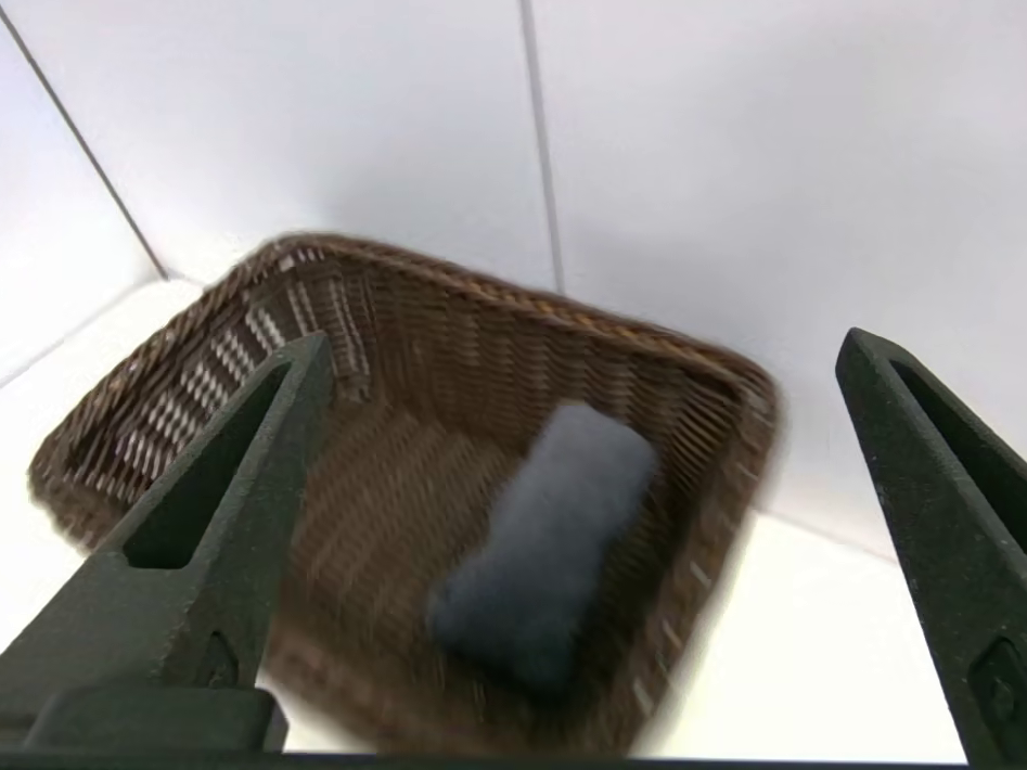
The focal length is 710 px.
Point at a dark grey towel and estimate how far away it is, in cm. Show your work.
Position in the image: (508, 605)
Edges: (487, 666), (607, 417)
Span in pixels = sqrt((607 - 487)^2 + (666 - 417)^2) = 276 px
True span: about 12.1 cm
Depth = focal length * true span / span in pixels = 710 * 12.1 / 276 = 31.1 cm
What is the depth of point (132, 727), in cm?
5.6
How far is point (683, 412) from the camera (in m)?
0.326
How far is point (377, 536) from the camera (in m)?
0.379
